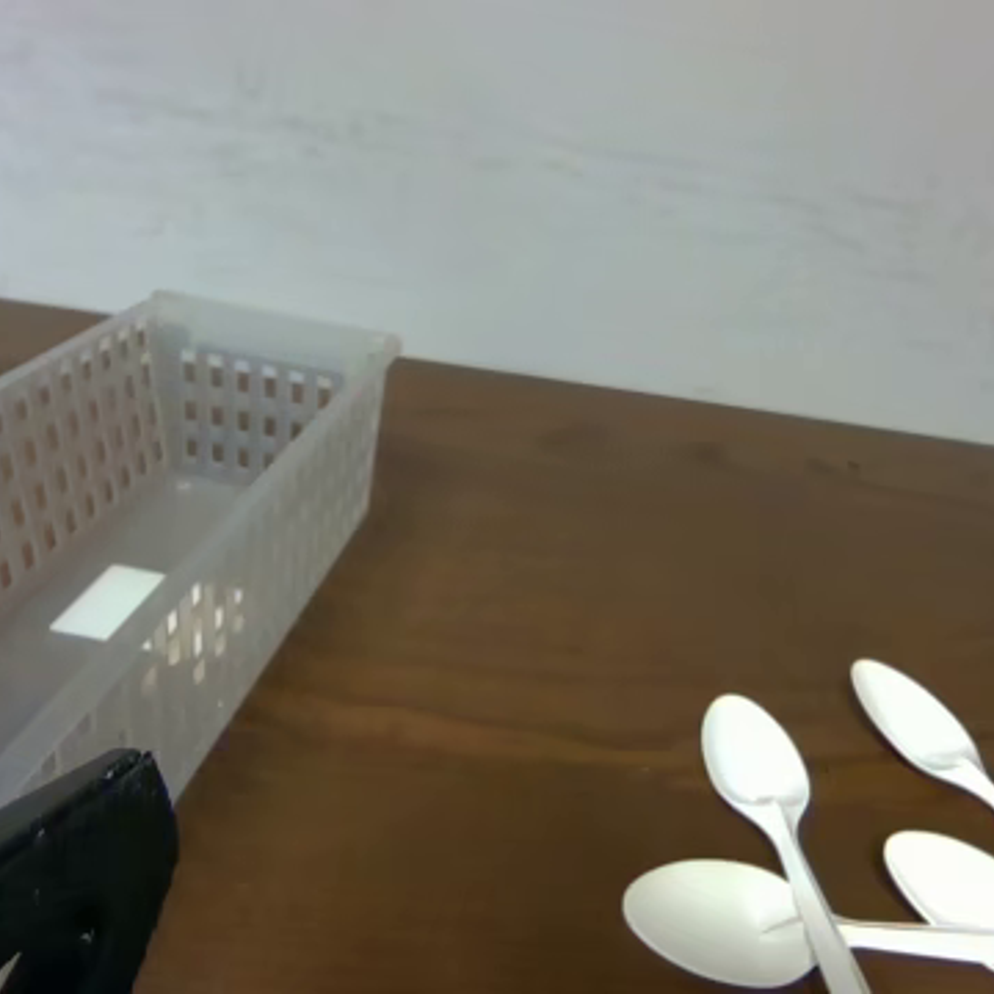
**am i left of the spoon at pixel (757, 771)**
Yes

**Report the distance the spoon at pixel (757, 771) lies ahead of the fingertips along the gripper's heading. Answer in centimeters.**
19.3 centimeters

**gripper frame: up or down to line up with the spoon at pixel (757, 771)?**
Down

